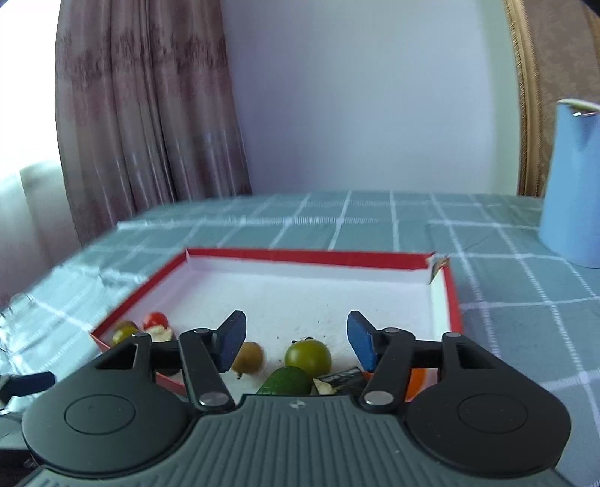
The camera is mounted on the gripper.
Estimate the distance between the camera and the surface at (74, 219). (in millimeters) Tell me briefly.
I'd say 699 millimeters.
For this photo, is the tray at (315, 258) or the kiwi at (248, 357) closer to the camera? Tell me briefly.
The nearer one is the kiwi.
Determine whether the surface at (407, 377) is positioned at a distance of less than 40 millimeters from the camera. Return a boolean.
False
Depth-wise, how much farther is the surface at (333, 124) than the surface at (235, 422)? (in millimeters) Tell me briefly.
The gap is 997 millimeters.
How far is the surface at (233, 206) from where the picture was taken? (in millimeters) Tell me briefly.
626 millimeters from the camera.
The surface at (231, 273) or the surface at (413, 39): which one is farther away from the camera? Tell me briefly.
It's the surface at (413, 39).
